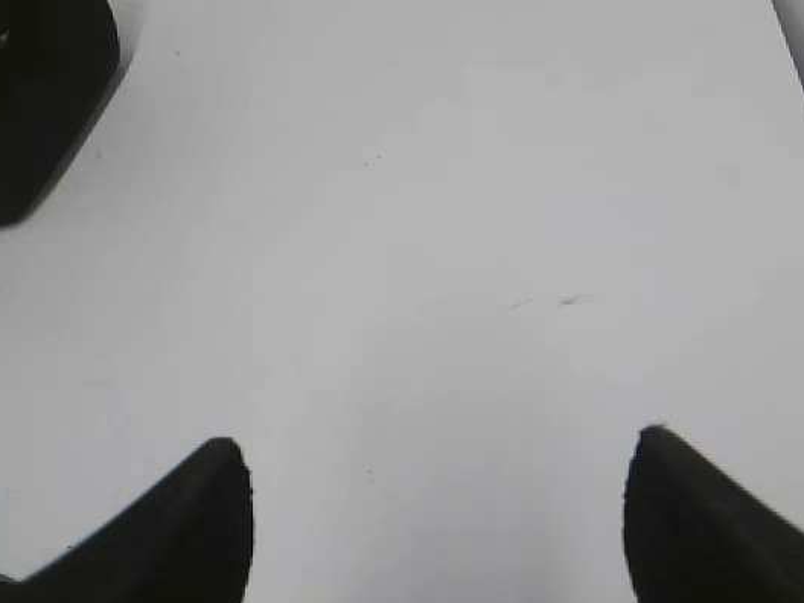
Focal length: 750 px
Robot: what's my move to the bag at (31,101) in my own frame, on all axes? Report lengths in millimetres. left by 204 mm, up by 24 mm, forward by 305 mm
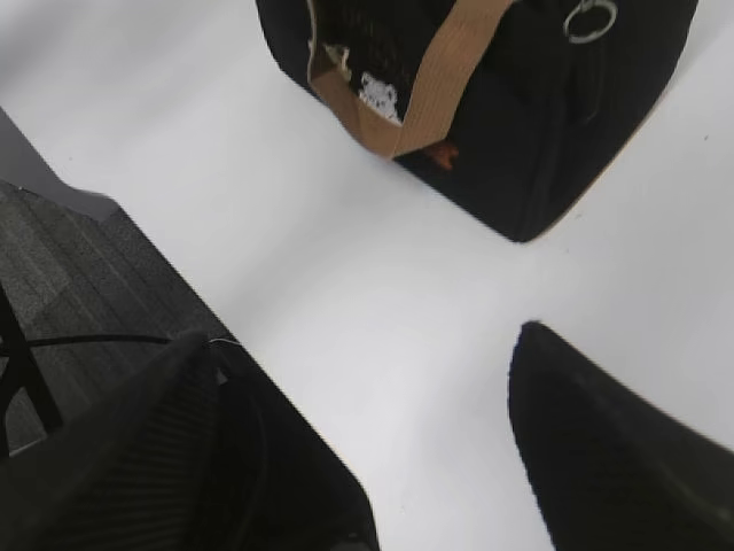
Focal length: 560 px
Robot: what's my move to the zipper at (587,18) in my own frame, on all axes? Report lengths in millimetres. right by 107 mm, up by 64 mm, forward by 182 mm
